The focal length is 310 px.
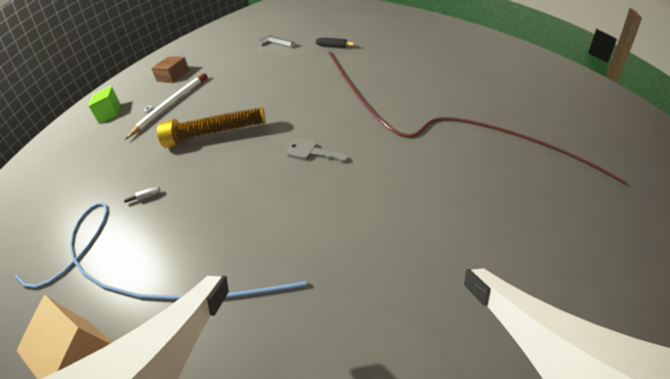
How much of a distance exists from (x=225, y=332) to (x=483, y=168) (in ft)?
0.693

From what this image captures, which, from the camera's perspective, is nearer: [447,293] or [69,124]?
[447,293]

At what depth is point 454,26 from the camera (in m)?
0.420

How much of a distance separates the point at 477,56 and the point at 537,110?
0.395 ft

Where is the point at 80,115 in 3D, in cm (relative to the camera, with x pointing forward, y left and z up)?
(33.3, 36.1, 10.5)

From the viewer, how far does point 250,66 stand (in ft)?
1.154

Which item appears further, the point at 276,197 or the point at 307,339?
the point at 276,197

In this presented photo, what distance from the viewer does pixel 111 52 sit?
51.1 cm

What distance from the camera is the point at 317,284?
0.173 metres

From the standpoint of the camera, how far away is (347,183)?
0.221 meters

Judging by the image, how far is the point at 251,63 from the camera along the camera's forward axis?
1.173ft

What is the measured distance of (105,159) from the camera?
26.2cm

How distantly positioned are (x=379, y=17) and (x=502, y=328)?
0.462 metres

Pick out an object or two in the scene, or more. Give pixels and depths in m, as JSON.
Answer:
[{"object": "bolt", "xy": [207, 125], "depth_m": 0.250}, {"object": "key", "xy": [309, 149], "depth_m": 0.240}, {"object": "cube", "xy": [58, 339], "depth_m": 0.105}, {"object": "pencil", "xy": [167, 104], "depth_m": 0.303}, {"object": "nut", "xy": [148, 110], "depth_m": 0.303}, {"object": "plug", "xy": [144, 194], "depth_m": 0.217}]

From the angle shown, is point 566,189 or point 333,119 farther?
point 333,119

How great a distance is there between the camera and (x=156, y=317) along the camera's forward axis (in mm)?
85

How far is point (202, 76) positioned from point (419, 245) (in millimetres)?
307

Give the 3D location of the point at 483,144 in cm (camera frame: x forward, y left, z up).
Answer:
(24.1, -12.5, 3.8)
